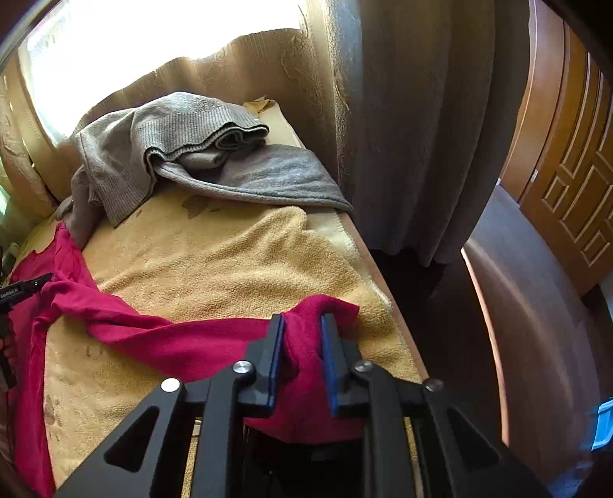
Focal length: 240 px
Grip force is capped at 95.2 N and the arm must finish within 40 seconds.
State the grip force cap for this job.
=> The grip force is capped at 95.2 N.
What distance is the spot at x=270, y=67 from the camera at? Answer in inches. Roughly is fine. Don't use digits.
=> fifteen inches
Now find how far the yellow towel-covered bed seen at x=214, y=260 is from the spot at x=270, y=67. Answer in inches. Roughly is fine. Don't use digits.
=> seventeen inches
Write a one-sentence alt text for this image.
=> A dark robotic gripper reaches toward a magenta garment spread on a surface covered in yellow fabric, with a curtain and a carved wooden door behind.
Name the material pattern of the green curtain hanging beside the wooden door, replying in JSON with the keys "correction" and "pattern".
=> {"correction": "The curtain near the wooden door is grey-brown, not green.", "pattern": "mostly plain, with vertical folds"}
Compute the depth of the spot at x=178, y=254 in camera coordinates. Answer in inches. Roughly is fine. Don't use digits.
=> eight inches
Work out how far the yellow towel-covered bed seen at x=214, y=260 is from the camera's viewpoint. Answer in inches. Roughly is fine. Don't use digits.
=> seven inches
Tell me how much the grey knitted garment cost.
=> The photo can't show what the grey knitted garment cost, so I can't tell.
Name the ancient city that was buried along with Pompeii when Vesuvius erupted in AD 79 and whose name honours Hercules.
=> The city was Herculaneum.
